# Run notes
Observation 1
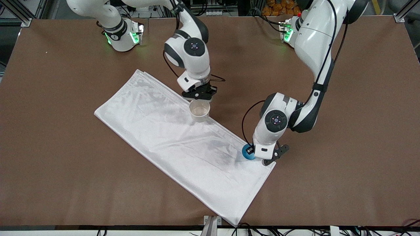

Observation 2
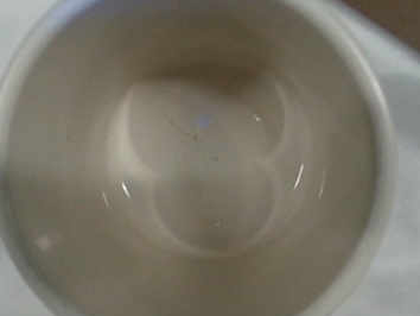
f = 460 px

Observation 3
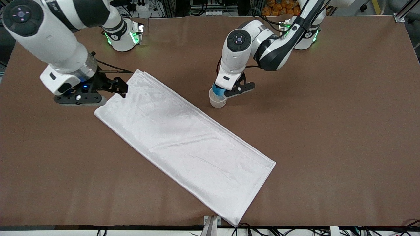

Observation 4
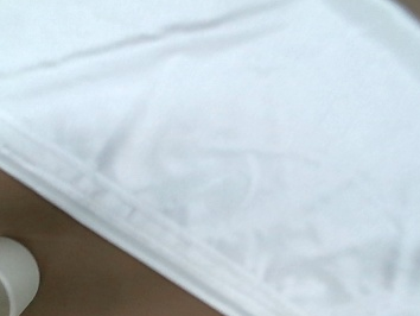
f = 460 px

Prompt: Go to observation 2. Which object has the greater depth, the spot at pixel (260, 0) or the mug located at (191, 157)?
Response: The mug located at (191, 157).

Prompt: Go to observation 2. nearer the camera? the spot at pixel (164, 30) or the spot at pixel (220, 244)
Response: The spot at pixel (164, 30), by the look of it.

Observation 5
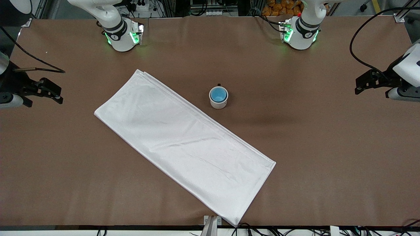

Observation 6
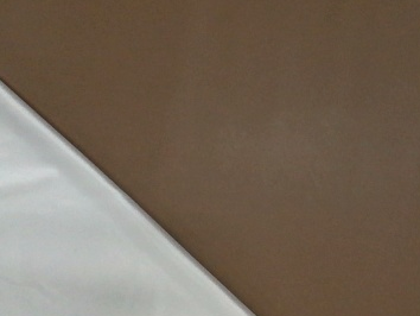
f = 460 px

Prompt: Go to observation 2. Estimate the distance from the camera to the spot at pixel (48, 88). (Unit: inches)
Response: Somewhere near 5.1 inches.

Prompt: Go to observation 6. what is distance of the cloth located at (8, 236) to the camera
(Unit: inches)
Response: Roughly 22.9 inches.

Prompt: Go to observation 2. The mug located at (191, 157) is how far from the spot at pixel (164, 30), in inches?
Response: About 2.2 inches apart.

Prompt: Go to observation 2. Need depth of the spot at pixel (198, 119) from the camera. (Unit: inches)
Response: Somewhere near 7.3 inches.

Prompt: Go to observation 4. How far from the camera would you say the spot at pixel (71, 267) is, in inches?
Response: Roughly 17.4 inches from the viewpoint.

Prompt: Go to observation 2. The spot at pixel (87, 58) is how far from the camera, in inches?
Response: Approximately 5.5 inches.

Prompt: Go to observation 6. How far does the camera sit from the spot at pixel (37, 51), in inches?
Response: It's roughly 23.4 inches from the lens.

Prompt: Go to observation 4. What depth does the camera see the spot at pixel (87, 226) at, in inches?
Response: Maybe 17.1 inches.

